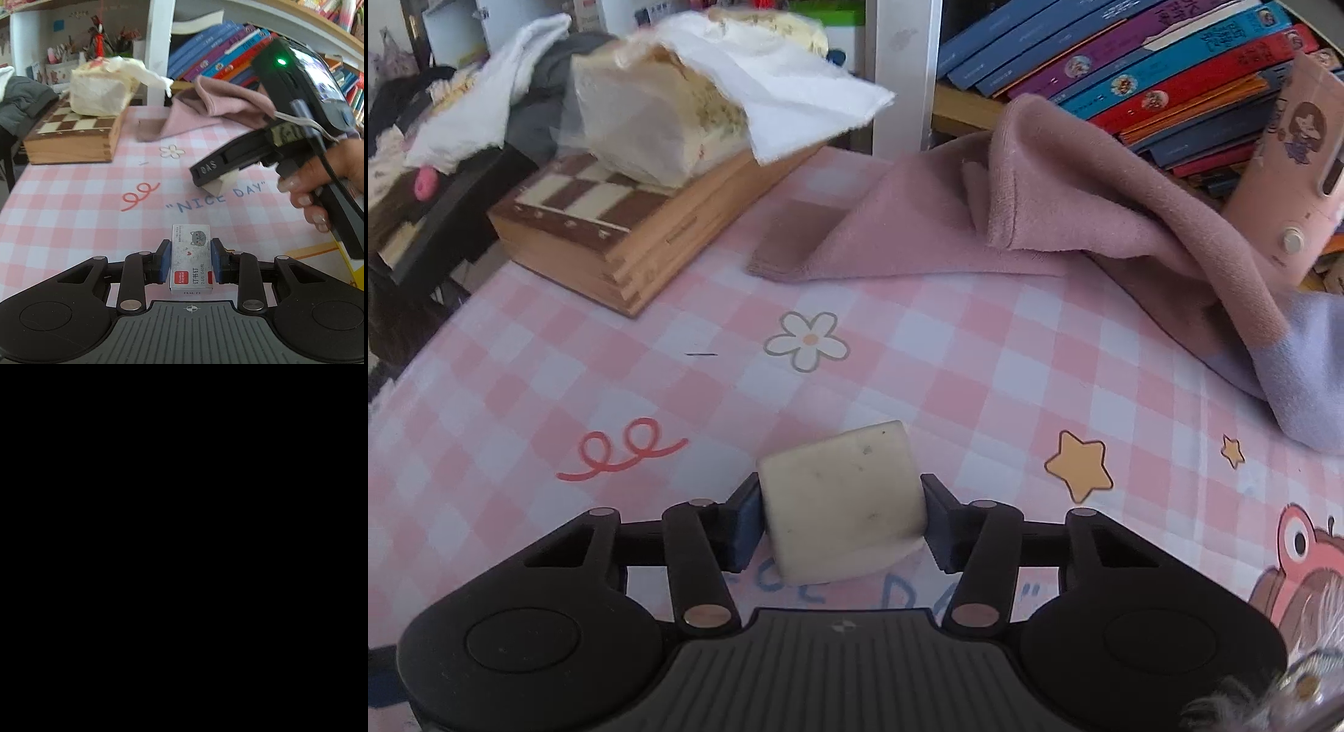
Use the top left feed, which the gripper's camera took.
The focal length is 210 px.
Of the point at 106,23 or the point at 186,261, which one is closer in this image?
the point at 186,261

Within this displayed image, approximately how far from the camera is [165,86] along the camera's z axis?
272mm

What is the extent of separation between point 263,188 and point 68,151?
296mm

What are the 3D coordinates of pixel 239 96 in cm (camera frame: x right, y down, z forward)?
(11.7, -17.9, 39.7)

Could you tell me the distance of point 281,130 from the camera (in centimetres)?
13.0

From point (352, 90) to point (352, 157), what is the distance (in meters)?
0.70

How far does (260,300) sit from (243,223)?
192 mm

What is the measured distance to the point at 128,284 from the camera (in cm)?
7.0

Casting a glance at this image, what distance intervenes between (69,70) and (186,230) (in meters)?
0.61

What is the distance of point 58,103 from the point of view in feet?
1.13

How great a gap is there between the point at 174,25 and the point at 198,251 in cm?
46.0

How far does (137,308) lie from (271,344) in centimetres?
4.2

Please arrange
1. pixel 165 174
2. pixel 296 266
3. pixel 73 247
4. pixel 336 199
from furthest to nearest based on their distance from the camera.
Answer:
1. pixel 165 174
2. pixel 73 247
3. pixel 336 199
4. pixel 296 266

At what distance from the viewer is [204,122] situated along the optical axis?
39.5 cm

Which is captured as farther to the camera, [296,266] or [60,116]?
[60,116]

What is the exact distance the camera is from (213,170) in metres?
0.18

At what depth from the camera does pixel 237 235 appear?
0.754 ft

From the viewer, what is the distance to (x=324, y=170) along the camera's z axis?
11.6 centimetres

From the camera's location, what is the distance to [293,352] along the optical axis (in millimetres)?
34

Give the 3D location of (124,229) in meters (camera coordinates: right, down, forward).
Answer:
(-0.064, 0.051, 0.222)

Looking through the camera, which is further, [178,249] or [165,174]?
[165,174]

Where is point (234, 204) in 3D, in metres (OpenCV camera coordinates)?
(0.068, 0.030, 0.266)

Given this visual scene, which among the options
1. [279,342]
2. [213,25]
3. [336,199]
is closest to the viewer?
[279,342]
